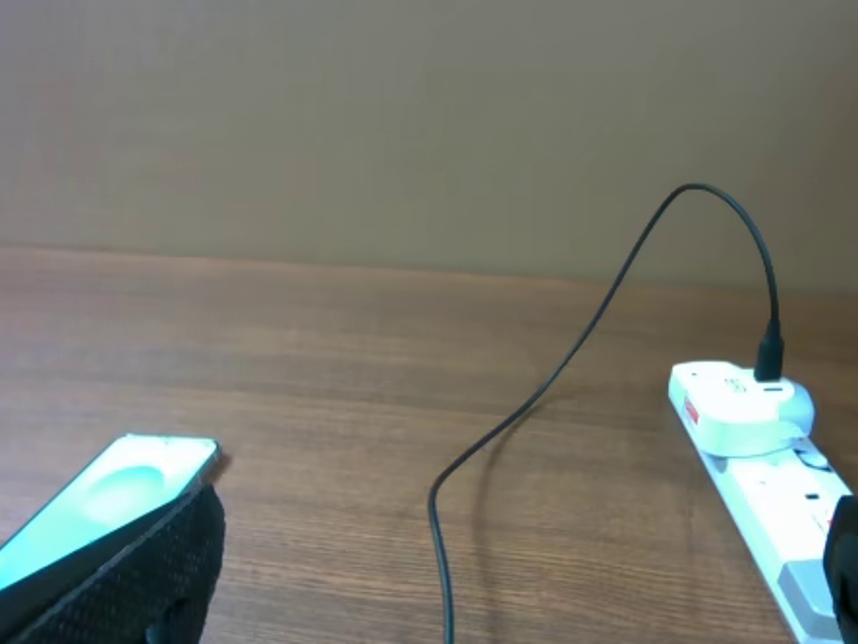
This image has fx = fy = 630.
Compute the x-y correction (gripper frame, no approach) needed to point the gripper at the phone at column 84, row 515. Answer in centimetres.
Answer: Aligning the claw with the phone at column 84, row 515 in gripper coordinates takes 23.3 cm left and 17.0 cm down.
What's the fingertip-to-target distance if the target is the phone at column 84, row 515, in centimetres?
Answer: The fingertips are 33.8 cm from the phone at column 84, row 515.
